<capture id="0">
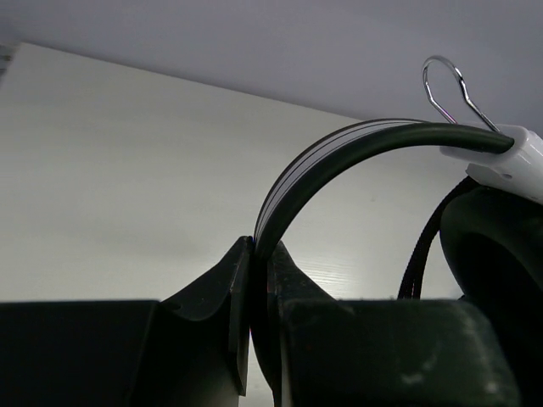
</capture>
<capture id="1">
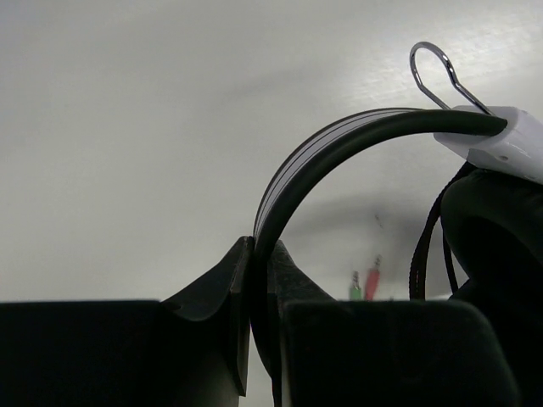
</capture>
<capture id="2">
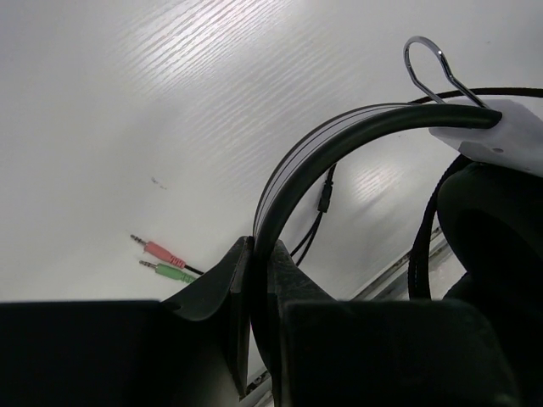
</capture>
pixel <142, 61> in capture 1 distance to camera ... 304 millimetres
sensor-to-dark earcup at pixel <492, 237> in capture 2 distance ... 155 millimetres
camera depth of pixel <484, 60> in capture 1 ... 249 millimetres
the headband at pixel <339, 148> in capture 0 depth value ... 114 millimetres
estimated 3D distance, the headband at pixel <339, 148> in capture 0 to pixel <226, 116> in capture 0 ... 525 millimetres
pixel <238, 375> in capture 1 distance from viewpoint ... 82 millimetres
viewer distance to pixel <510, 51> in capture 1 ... 246 millimetres
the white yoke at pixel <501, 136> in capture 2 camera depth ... 117 millimetres
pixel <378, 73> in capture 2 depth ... 287 millimetres
